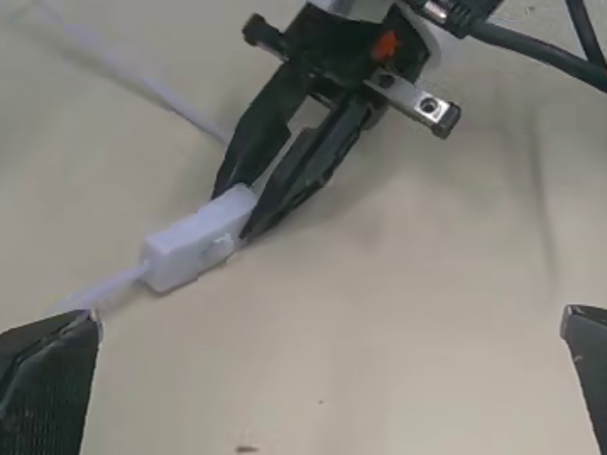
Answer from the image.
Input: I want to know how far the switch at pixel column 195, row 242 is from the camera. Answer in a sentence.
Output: The switch at pixel column 195, row 242 sits about 254 millimeters away.
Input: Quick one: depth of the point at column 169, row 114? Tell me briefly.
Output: Close to 340 millimeters.
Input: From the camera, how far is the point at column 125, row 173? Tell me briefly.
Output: 304 millimeters or so.
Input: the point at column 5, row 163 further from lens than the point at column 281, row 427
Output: Yep
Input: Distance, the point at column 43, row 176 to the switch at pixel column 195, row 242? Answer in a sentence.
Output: My estimate is 90 millimeters.
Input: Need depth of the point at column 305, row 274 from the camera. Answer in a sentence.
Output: It's 275 millimeters away.
